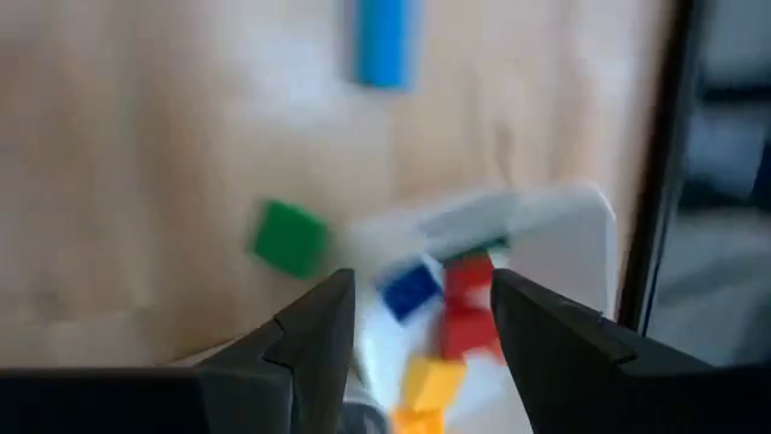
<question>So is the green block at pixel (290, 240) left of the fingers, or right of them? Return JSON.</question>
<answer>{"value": "left"}</answer>
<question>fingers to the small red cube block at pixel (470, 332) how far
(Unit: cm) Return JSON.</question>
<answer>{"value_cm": 16.1}</answer>
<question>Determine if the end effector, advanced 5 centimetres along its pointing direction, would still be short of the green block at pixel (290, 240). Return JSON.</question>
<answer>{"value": true}</answer>
